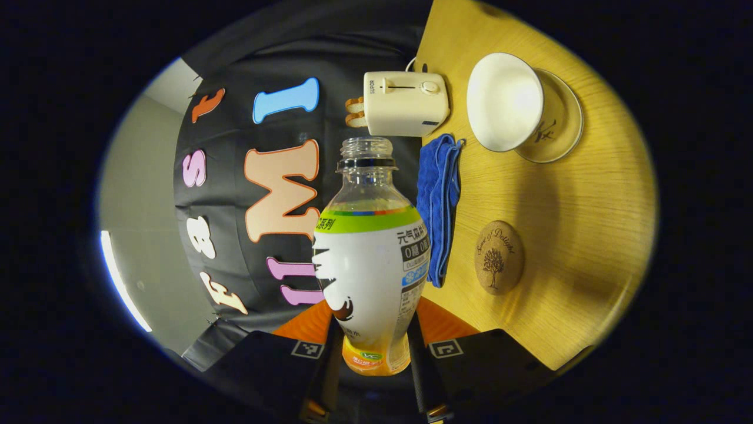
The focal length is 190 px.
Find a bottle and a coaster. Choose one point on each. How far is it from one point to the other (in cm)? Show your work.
Bottle: at (370, 265), depth ≈ 7.2 cm
Coaster: at (499, 257), depth ≈ 16.6 cm
Difference in the image plane ≈ 13.6 cm
Depth difference = 16.6 - 7.2 = 9.4 cm
Straight-line distance = sqrt(difference in the image plane^2 + depth difference^2) = sqrt(13.6^2 + 9.4^2) = 16.5 cm
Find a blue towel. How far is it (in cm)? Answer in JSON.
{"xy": [438, 206], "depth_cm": 30.3}
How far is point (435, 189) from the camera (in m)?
0.31
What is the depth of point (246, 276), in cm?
67.1
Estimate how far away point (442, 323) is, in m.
0.09
